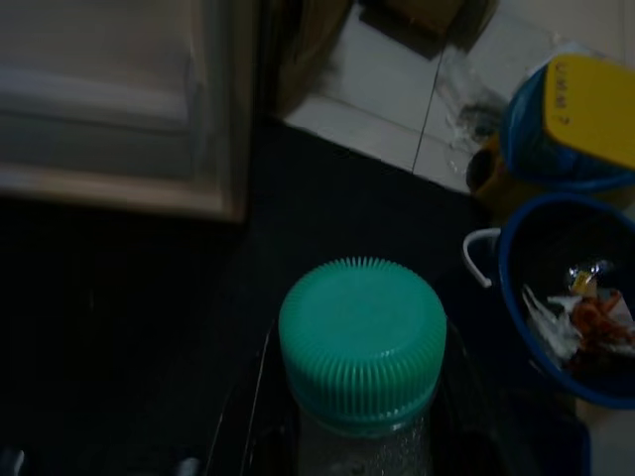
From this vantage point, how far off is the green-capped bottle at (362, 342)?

Roughly 6.4 centimeters

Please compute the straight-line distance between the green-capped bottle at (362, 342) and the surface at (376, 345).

Roughly 0.2 centimeters

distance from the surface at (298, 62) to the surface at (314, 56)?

Roughly 8.0 centimeters

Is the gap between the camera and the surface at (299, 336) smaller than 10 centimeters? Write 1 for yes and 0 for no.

1

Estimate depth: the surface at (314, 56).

Roughly 91.0 centimeters

